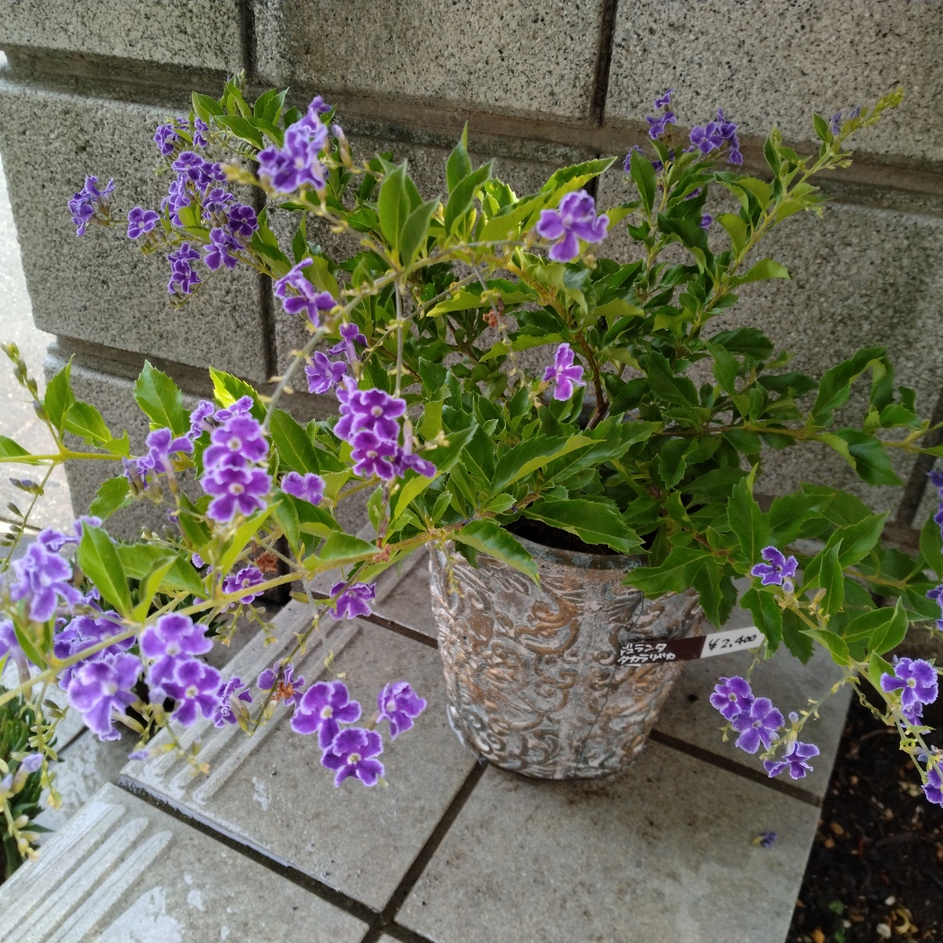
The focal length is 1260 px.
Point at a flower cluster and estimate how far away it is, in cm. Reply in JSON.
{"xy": [353, 739], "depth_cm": 54.0}
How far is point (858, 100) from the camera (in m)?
0.739
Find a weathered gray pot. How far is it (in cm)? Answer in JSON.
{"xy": [552, 660], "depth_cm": 71.9}
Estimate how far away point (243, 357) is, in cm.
97.5
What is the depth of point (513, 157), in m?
0.835
